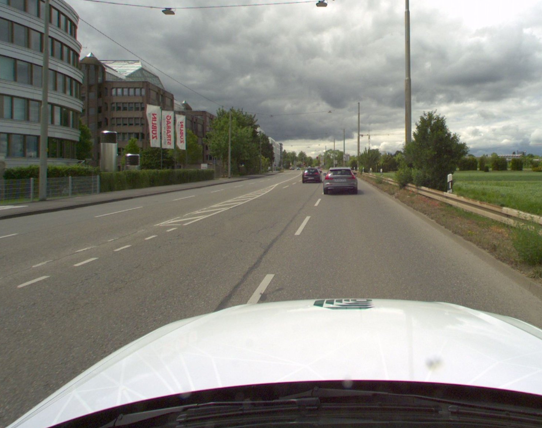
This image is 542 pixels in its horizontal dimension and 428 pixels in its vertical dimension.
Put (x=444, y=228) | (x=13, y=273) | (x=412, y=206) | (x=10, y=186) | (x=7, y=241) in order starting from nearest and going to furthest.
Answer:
(x=13, y=273)
(x=444, y=228)
(x=7, y=241)
(x=412, y=206)
(x=10, y=186)

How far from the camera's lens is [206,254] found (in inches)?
270

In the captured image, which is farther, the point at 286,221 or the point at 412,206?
the point at 412,206

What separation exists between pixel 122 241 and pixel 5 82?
121 feet

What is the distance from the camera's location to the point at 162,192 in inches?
1026

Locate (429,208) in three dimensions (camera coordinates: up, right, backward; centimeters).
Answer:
(12, 453, -962)

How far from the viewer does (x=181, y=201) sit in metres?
18.6

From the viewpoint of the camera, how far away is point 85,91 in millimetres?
74121

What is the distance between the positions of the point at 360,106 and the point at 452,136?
128 feet

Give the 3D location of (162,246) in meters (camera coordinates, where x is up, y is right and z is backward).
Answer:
(-0.59, -2.02, -7.68)

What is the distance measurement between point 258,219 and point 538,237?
25.5 ft

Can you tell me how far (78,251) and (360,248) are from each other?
5366 millimetres

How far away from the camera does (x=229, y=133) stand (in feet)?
184

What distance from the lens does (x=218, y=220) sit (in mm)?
11005

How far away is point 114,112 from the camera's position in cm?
7649

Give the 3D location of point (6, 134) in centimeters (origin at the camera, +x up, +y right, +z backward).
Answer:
(754, -2387, -3767)

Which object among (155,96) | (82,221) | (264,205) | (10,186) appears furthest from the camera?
(155,96)

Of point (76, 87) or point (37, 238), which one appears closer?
point (37, 238)

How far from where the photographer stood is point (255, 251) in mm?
6663

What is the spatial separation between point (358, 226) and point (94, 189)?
2015 cm

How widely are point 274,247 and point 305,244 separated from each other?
605mm

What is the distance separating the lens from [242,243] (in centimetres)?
755
